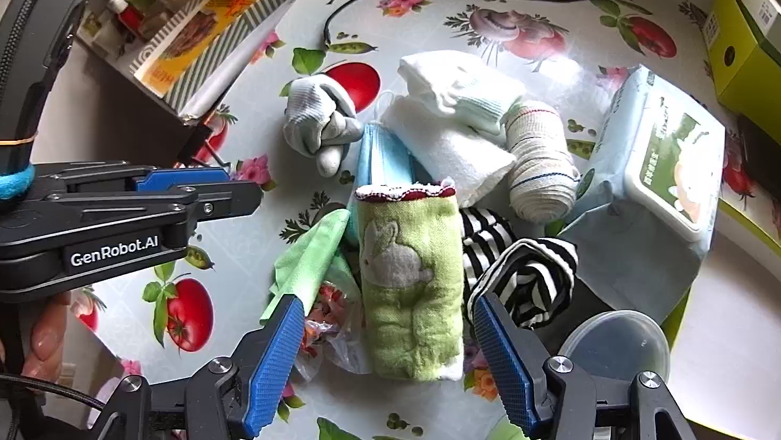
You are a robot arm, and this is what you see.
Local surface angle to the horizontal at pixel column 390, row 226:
28 deg
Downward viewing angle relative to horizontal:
69 deg
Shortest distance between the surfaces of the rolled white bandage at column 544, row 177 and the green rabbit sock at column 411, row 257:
1.5 in
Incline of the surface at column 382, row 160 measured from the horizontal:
32 deg
